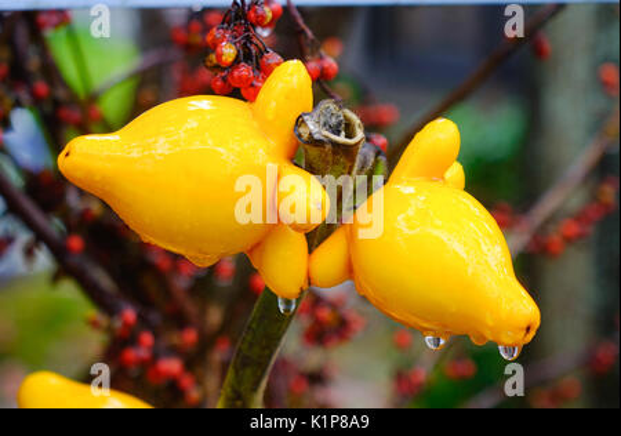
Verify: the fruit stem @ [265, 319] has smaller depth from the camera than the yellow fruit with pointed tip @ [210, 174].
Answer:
nope
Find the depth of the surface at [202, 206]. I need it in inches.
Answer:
roughly 8.1 inches
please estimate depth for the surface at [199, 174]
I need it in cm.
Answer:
roughly 20.6 centimeters
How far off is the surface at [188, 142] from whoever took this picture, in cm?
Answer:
roughly 20.8 centimeters
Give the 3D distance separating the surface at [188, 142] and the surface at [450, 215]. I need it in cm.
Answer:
roughly 6.2 centimeters
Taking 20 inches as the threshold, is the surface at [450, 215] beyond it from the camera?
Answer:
nope
